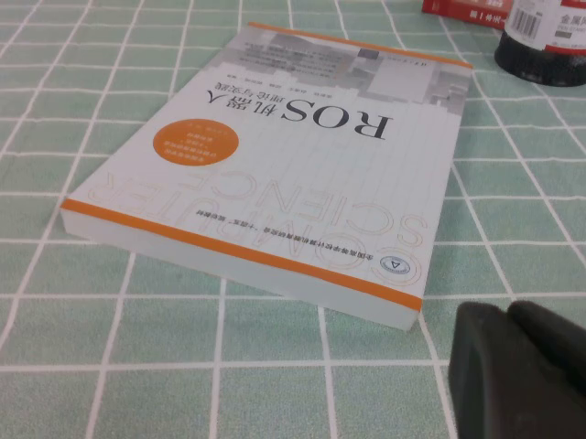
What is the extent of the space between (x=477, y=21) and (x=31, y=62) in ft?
1.33

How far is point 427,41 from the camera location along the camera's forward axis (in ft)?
1.67

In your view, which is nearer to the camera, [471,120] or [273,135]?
[273,135]

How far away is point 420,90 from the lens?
1.321 ft

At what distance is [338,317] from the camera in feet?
0.87

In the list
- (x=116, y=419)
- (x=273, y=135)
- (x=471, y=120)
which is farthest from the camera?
(x=471, y=120)

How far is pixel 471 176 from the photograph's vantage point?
0.36 meters

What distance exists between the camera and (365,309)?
0.26 meters

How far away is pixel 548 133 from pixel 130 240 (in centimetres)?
29.8

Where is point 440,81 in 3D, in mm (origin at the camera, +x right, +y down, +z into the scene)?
(114, -107, 414)

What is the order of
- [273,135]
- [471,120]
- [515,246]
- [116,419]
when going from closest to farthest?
[116,419] → [515,246] → [273,135] → [471,120]

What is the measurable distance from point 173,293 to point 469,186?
19.4 cm

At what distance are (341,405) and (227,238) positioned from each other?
0.10m

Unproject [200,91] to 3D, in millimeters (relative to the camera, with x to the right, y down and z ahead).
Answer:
(-60, -94, 387)

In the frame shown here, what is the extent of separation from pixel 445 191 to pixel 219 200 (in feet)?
0.42

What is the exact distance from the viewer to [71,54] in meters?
0.46

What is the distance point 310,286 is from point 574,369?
18.0 centimetres

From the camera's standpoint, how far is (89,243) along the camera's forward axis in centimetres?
29.8

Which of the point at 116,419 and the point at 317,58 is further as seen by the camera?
the point at 317,58

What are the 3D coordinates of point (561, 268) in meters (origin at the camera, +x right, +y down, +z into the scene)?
(0.146, 0.023, 0.298)

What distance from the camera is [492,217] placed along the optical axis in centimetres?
32.7

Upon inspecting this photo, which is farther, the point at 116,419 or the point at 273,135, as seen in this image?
the point at 273,135

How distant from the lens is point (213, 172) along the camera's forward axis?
0.32m
